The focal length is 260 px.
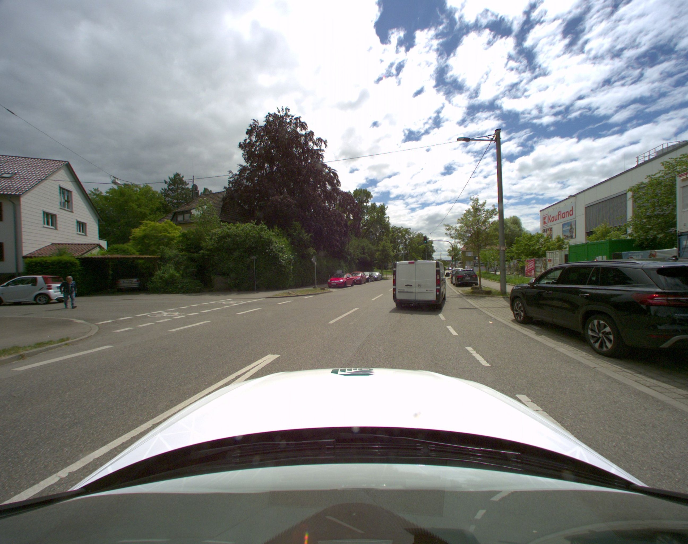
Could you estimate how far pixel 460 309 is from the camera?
990cm

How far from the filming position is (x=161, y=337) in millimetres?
6900

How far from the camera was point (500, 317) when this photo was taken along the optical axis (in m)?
8.18

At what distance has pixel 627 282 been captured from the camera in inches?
163

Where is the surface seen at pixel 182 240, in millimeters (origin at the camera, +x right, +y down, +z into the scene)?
(-14487, -2562, 22424)

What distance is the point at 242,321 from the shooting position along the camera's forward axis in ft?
28.6

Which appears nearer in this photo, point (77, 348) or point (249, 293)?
point (77, 348)

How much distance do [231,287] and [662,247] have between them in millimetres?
29753

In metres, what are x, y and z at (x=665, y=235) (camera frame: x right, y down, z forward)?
(17.66, -1.95, 14.37)

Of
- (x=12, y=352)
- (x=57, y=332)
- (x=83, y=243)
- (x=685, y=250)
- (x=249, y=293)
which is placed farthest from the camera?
(x=83, y=243)

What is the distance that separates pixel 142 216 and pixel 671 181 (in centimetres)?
5823

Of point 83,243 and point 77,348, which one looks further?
point 83,243

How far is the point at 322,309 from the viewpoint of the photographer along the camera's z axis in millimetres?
10567

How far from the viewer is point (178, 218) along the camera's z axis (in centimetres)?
2911

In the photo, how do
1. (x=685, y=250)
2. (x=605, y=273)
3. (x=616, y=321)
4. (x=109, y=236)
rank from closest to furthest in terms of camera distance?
(x=616, y=321)
(x=605, y=273)
(x=685, y=250)
(x=109, y=236)

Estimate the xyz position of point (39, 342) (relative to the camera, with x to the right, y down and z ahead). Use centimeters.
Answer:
(-758, 175, 632)

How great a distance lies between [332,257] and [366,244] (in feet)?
33.4

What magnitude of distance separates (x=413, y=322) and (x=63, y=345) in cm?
896

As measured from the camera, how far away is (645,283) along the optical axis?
12.8 feet

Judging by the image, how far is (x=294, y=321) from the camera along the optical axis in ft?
26.6

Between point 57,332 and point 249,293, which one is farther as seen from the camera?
point 249,293

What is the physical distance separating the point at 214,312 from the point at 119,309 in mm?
5053

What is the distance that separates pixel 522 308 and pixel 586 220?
39.6 m
